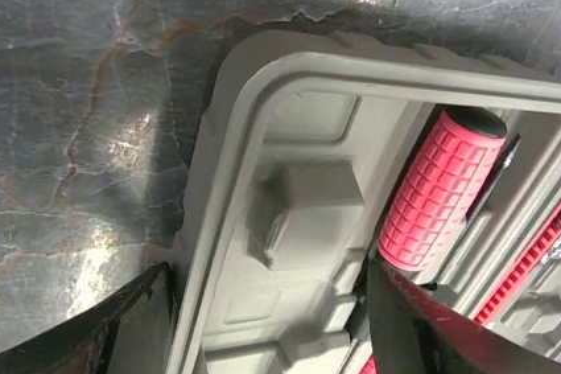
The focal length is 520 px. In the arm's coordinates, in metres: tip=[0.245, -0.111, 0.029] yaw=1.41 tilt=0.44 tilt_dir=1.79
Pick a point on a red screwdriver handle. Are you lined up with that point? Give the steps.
Red screwdriver handle: at (448, 171)
Where the gripper would land: (261, 263)
Gap right in the image: about 0.057 m
Gap up in the image: about 0.020 m
Image right, in the arm's axes = (cos(yaw), sin(yaw)) = (cos(1.41), sin(1.41)) = (0.160, 0.987)
Image up, in the arm's axes = (-sin(yaw), cos(yaw)) = (-0.987, 0.160)
Move = gap right * image right + gap up * image up = 0.057 * (0.160, 0.987) + 0.020 * (-0.987, 0.160) = (-0.011, 0.059) m
Target = tip + move = (0.245, -0.111) + (-0.011, 0.059) = (0.234, -0.052) m
Length of the move = sqrt((-0.011)^2 + 0.059^2) = 0.060 m
Lined up (within 0.02 m)? 0.060 >= 0.02, so no
